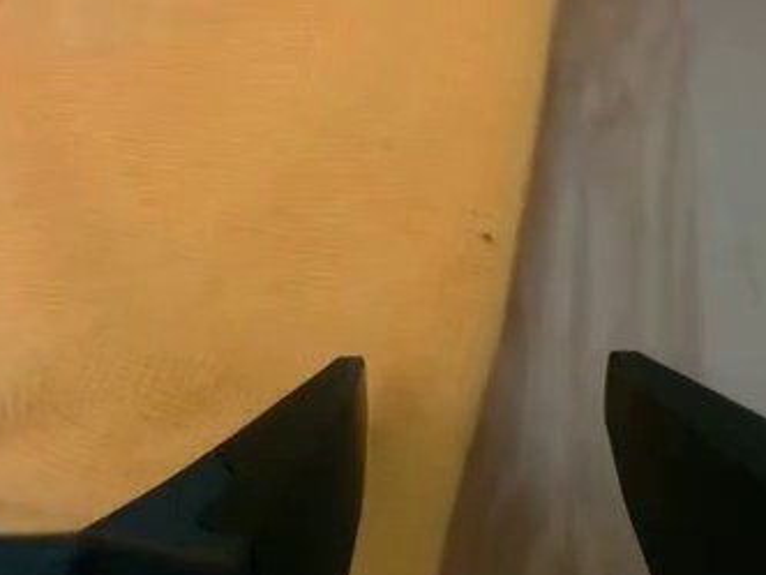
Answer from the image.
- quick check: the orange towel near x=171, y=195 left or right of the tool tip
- left
